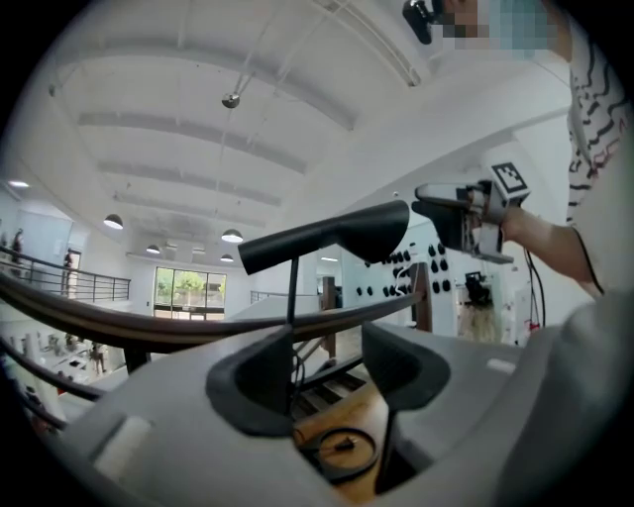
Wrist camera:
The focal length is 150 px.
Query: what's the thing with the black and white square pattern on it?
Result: it looks like a printed marker tag mounted on the device by the person's wrist.
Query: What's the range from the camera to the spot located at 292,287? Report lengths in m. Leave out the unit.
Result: 0.22
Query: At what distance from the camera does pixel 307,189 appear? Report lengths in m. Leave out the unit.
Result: 3.22
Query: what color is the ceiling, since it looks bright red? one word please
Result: white
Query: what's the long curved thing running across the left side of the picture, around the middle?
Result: it looks like a dark curved handrail.
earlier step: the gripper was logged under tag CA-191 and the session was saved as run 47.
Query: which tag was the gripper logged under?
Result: the gripper was logged under tag CA-191.
